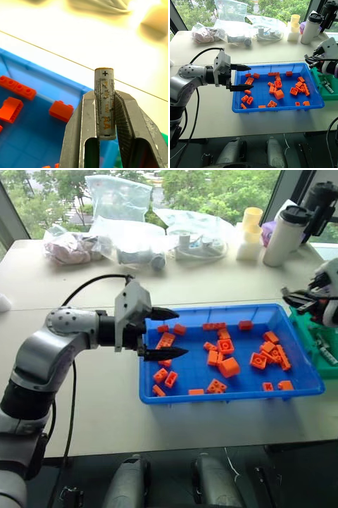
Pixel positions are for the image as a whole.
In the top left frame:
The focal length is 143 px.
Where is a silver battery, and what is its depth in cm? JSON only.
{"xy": [104, 90], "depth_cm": 9.4}
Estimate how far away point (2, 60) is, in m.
0.213
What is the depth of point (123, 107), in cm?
7.2
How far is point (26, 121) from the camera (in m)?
0.200
